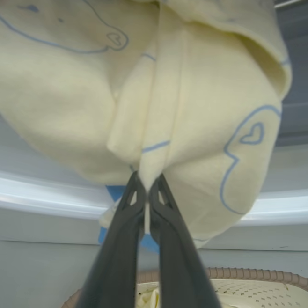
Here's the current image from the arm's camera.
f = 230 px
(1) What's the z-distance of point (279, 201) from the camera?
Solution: Its depth is about 16.5 cm.
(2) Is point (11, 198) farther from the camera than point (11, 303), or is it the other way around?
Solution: Point (11, 303).
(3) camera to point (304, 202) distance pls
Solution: Roughly 16.1 cm from the viewpoint.
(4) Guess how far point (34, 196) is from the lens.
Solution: Estimated at 15.5 cm.
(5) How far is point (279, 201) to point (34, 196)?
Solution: Best guess: 16.9 cm.
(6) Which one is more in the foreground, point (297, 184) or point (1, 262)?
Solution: Point (297, 184), by the look of it.
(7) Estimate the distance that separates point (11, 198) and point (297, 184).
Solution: It's about 18.9 cm.
